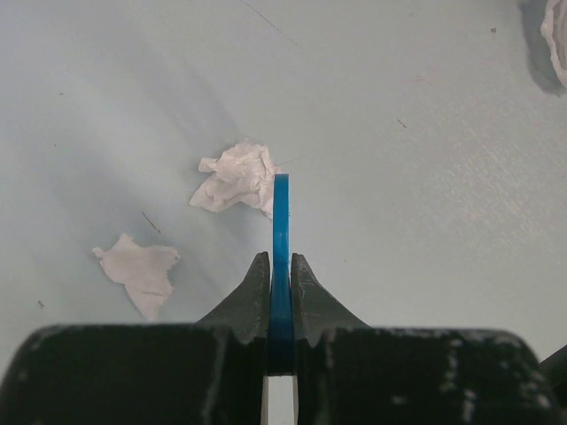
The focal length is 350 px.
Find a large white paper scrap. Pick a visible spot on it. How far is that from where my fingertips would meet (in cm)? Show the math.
Where the fingertips would meet: pixel (282, 256), depth ~ 14.9 cm
Large white paper scrap: pixel (138, 267), depth ~ 31.7 cm
Ahead = object depth - fingertip depth = 31.7 - 14.9 = 16.8 cm
Right of the fingertips ~ -13.4 cm
Down from the fingertips ~ 3.1 cm
Distance = sqrt(ahead**2 + right**2 + down**2) = sqrt(16.8**2 + (-13.4)**2 + 3.1**2) = 21.7 cm
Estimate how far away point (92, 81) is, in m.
0.312
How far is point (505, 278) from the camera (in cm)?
29.6
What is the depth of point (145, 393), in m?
0.031
